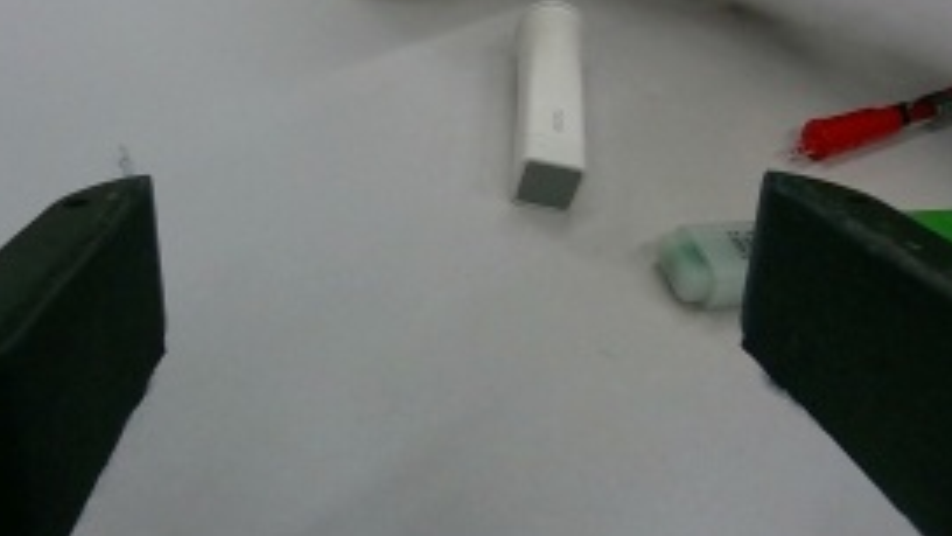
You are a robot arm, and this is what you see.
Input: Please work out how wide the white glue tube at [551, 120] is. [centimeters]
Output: 2.0 cm
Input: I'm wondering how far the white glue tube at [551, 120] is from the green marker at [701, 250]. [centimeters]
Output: I get 5.9 cm.
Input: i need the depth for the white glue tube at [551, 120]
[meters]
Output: Approximately 0.240 m.
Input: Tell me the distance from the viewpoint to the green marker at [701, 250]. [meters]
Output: Close to 0.212 m.
